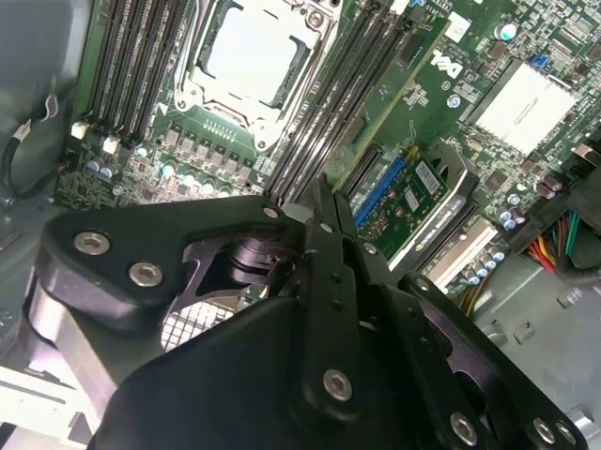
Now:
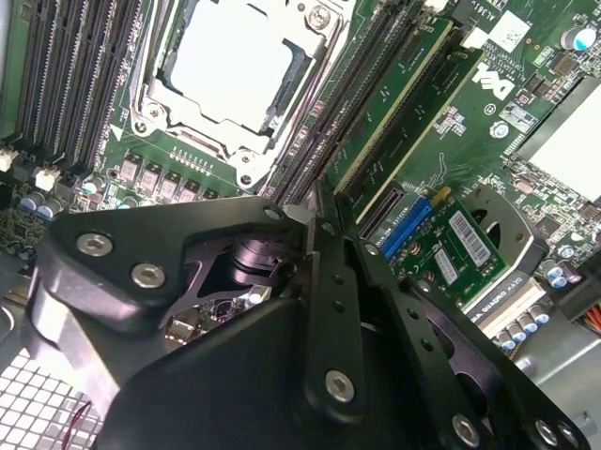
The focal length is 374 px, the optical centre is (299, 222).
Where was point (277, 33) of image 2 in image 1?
[285, 31]
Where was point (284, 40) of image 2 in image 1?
[290, 36]
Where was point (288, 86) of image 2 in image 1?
[294, 70]
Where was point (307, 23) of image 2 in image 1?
[307, 24]
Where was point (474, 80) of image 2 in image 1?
[432, 63]
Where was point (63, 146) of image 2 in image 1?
[122, 120]
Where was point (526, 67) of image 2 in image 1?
[470, 53]
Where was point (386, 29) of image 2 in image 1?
[365, 27]
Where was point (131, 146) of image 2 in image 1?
[174, 119]
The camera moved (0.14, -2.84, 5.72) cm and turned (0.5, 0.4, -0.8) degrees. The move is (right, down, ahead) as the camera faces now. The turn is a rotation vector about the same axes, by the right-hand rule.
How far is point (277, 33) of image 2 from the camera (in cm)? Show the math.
Same point in image 1: (285, 31)
Lens distortion: small
Without the rotation = (285, 31) rotated by (-0.5, -0.4, 0.8) degrees = (285, 35)
Disparity in x = 285 - 277 = 8 px, too small to triangulate
Depth by eye ≈ 15.0 cm
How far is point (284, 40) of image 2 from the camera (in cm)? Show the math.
Same point in image 1: (290, 36)
Lens distortion: small
Without the rotation = (290, 36) rotated by (-0.5, -0.4, 0.8) degrees = (290, 40)
Disparity in x = 290 - 284 = 6 px, too small to triangulate
Depth by eye ≈ 15.1 cm
